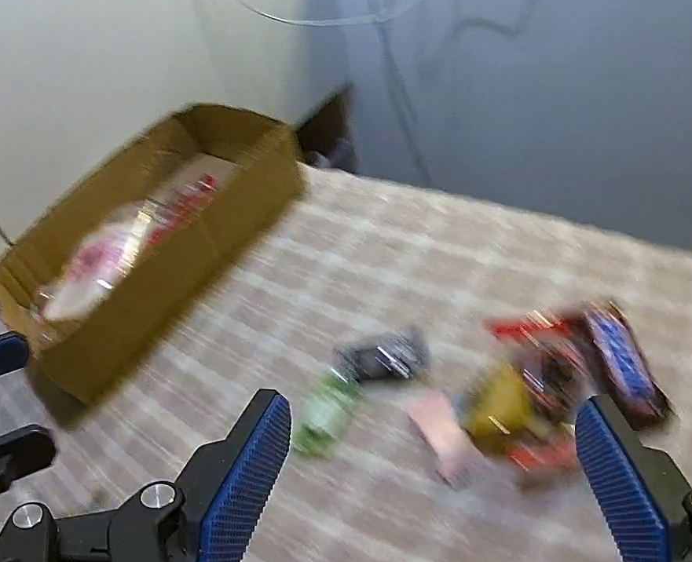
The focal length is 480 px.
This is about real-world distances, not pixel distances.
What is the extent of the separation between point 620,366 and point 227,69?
1.964ft

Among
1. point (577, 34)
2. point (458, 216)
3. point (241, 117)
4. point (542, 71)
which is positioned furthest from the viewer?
point (542, 71)

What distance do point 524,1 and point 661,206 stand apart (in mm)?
389

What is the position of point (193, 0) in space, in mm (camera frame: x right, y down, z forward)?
(-206, -345, 514)

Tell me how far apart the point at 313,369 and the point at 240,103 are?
19.32 inches

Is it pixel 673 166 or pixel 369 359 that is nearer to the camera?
pixel 369 359

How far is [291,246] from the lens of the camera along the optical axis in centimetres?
36.0

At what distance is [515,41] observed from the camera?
0.614 metres

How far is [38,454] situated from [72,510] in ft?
0.469

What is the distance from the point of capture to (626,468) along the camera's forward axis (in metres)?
0.078

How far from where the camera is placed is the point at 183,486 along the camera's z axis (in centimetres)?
8.4

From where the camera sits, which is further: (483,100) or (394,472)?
(483,100)

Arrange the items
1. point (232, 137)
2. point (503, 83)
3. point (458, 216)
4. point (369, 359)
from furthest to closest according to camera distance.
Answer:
1. point (503, 83)
2. point (232, 137)
3. point (458, 216)
4. point (369, 359)

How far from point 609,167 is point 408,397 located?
60.3 cm

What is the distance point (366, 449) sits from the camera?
243 mm

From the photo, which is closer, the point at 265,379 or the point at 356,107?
the point at 265,379

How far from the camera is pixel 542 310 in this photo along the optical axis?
0.890 ft

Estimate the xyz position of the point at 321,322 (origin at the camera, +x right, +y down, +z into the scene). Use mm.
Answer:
(-16, 26, 307)

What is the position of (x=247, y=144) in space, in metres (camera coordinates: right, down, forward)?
(-0.092, -0.123, 0.425)

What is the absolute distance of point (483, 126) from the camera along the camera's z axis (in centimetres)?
75.5

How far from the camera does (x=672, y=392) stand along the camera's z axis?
213 mm

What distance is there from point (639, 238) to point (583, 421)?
0.760 metres

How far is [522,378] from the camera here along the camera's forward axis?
0.704ft
